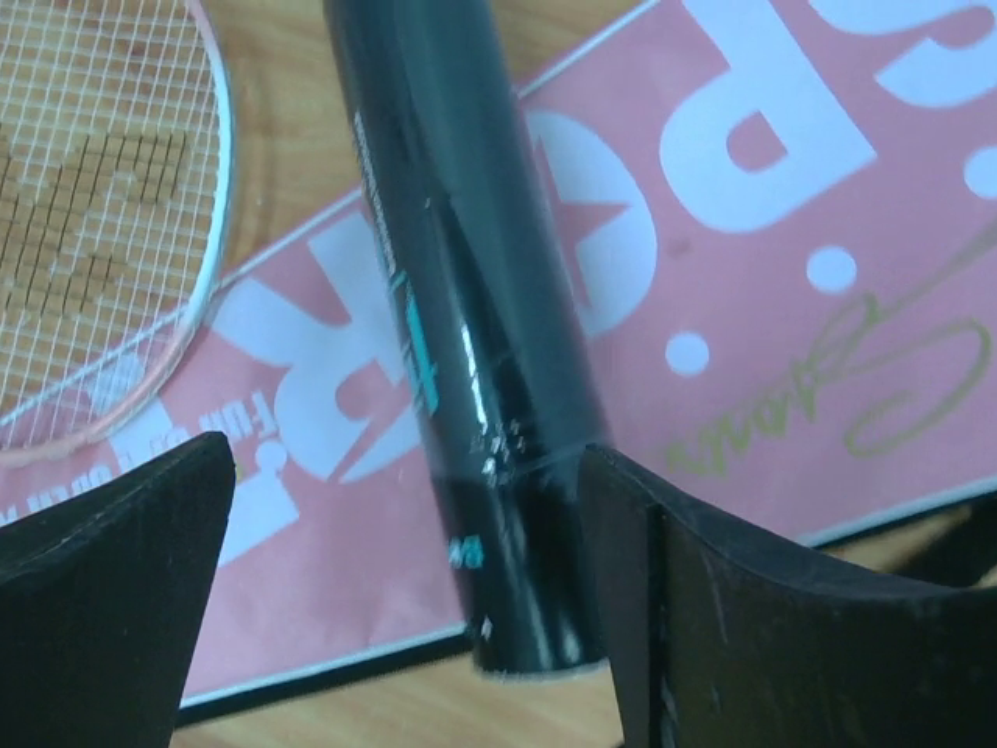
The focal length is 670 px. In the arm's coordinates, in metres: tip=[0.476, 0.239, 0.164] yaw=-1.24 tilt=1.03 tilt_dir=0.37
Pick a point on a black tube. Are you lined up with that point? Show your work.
Black tube: pixel (466, 237)
Going straight down, the gripper lands at: (429, 458)
Gap right in the image ≈ 0.013 m
Gap up in the image ≈ 0.073 m
Image right, in the arm's axes = (cos(yaw), sin(yaw)) = (cos(-1.24), sin(-1.24)) = (0.325, -0.946)
Image up, in the arm's axes = (-sin(yaw), cos(yaw)) = (0.946, 0.325)
Move = gap right × image right + gap up × image up = 0.013 × (0.325, -0.946) + 0.073 × (0.946, 0.325) = (0.073, 0.011) m
Goal = tip + move = (0.476, 0.239) + (0.073, 0.011) = (0.549, 0.250) m
Distance to move = √(0.073² + 0.011²) = 0.074 m
Lined up (within 0.02 m)? 0.074 ≥ 0.02, so no
